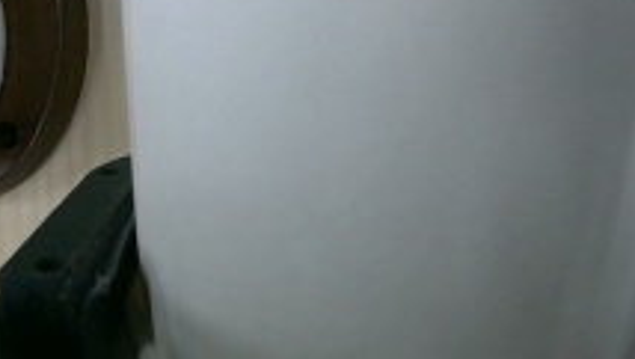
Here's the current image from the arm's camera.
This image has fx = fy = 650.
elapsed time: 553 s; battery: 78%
Question: Please report the distance between the lens and the spot located at (390, 87). In m, please.
Answer: 0.045 metres from the camera.

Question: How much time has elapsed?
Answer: 553 s

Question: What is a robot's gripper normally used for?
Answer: Grasping and moving objects

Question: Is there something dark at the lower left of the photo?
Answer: Yes, there is a dark, angular part at the lower left.

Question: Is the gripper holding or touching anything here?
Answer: It's hard to tell, because a large pale surface fills most of the view and hides any point of contact.

